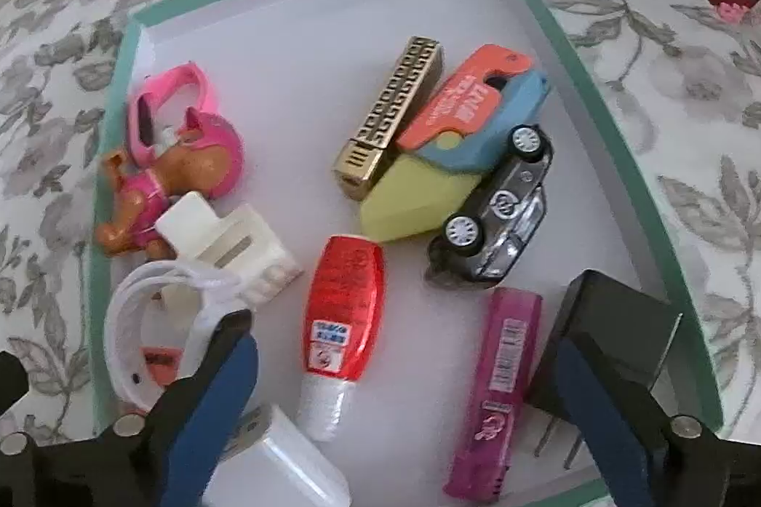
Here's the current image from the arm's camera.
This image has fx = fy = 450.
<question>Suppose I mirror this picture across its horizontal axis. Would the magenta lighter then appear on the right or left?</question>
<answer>Right.</answer>
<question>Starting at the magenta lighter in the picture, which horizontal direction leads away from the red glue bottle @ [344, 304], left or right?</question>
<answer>Right.</answer>
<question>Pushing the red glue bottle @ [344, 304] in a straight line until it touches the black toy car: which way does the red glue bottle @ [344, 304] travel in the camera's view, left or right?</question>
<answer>Right.</answer>
